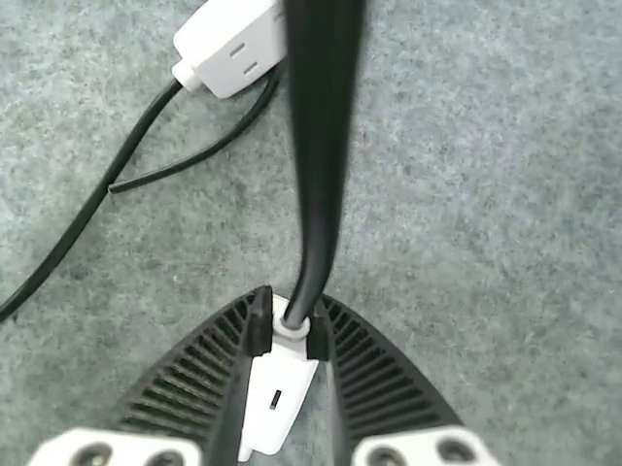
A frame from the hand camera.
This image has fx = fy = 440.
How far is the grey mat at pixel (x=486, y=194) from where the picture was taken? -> about 18.3 cm
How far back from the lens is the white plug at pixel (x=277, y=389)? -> about 16.0 cm
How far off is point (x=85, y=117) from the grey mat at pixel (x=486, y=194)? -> about 17.3 cm
